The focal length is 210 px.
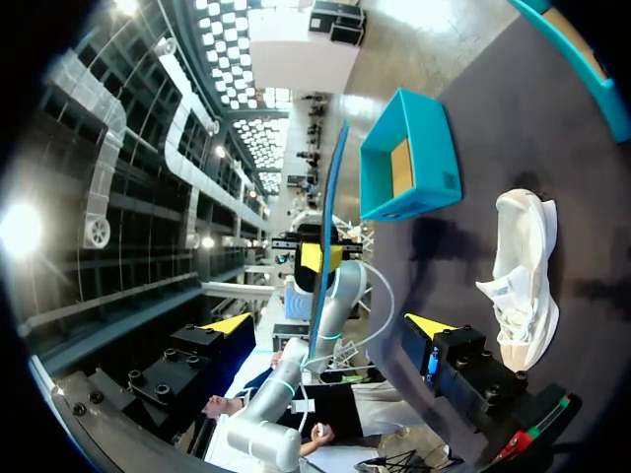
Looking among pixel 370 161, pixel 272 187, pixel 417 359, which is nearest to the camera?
pixel 417 359

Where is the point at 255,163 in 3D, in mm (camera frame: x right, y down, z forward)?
(-3116, -3356, 7949)

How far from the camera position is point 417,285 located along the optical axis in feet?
1.958

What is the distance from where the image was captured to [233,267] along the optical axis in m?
8.060

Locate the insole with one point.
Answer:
(330, 216)

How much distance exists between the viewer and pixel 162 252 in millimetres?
4616

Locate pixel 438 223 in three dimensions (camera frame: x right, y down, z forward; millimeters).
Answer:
(295, -52, 508)

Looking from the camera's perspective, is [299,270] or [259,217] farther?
[259,217]

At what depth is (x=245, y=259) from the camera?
27.043ft

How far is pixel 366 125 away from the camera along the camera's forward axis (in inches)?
133.71

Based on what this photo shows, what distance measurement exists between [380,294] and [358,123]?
4078mm

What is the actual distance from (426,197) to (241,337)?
18.00 inches

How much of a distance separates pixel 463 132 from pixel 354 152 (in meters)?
4.077

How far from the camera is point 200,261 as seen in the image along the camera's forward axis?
649.1 centimetres

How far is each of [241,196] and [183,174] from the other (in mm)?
3362

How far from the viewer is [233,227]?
8129mm

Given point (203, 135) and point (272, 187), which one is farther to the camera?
point (272, 187)

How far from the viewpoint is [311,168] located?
24.800 feet
